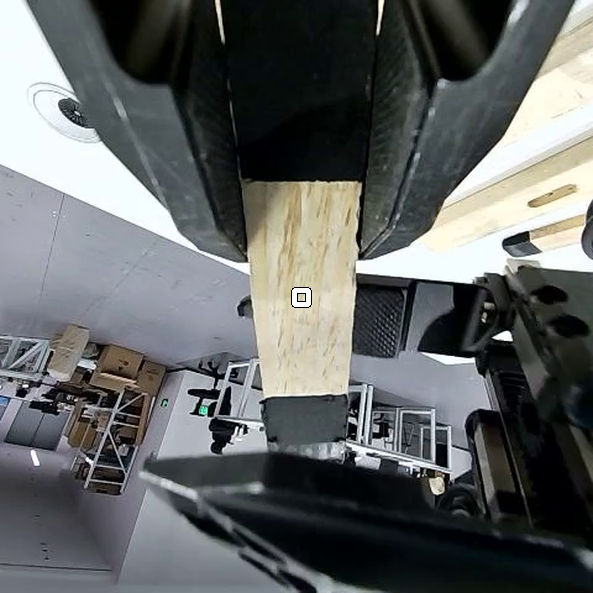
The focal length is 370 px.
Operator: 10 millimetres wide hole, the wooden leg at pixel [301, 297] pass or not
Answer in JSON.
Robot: {"answer": false}
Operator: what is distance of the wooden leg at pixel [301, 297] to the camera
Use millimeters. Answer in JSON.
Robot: {"answer_mm": 99}
